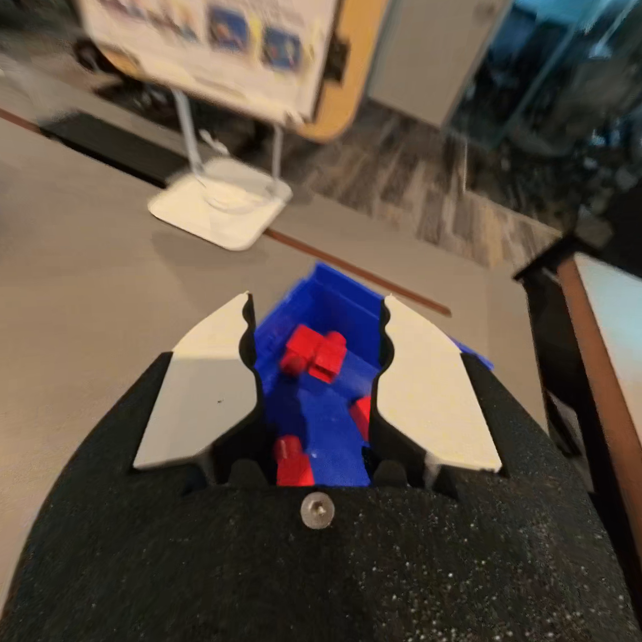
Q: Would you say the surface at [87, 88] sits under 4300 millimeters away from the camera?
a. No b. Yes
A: b
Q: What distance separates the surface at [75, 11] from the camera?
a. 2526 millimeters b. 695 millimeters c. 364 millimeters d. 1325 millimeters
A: a
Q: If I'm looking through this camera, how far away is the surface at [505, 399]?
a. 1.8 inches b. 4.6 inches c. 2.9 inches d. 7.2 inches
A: c
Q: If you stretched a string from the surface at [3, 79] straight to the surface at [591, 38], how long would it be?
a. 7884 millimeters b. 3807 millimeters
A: b
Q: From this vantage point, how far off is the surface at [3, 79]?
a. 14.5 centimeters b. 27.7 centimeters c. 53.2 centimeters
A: c
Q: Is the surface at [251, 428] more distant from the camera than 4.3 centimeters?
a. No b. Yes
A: b
